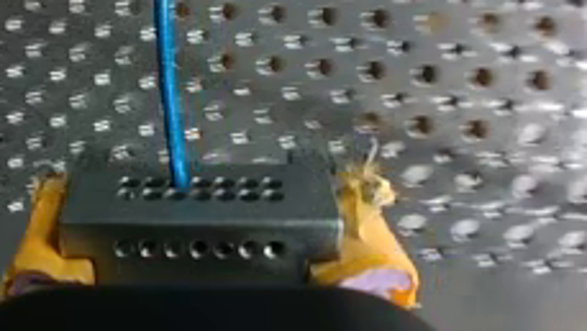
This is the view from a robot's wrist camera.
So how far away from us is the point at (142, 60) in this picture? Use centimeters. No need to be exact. 31 centimeters
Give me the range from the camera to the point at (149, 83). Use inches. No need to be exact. 13 inches
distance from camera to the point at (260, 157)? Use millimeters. 319 millimeters
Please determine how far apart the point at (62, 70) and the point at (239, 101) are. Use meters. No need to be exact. 0.08 meters
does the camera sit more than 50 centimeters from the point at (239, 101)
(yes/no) no
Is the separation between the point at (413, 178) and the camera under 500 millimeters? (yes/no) yes
